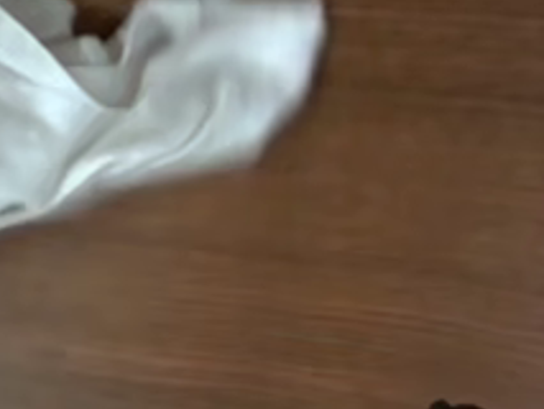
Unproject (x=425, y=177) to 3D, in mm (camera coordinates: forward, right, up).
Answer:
(294, 48, 9)

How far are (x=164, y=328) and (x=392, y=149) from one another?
101 mm

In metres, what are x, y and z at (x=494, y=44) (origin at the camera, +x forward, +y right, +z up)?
(0.285, 0.068, 0.051)

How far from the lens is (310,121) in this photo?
0.292 meters

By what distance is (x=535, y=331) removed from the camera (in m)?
0.301

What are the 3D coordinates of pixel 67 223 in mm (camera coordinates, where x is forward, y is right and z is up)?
(302, -75, -8)

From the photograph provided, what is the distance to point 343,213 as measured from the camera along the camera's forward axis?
29.7 centimetres

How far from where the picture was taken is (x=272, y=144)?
0.293 m

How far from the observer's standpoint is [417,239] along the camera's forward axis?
0.975 feet

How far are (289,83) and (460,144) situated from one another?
0.058m

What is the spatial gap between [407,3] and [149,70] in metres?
0.087

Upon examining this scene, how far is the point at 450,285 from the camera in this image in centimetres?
30.0

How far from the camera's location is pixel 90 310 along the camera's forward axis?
1.008ft

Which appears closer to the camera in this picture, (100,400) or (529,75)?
(529,75)

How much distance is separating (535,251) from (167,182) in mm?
120

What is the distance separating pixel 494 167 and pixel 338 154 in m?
0.048

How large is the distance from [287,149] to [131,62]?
6.2 cm

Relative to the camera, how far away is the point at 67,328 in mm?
309

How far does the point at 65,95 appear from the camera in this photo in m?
0.289
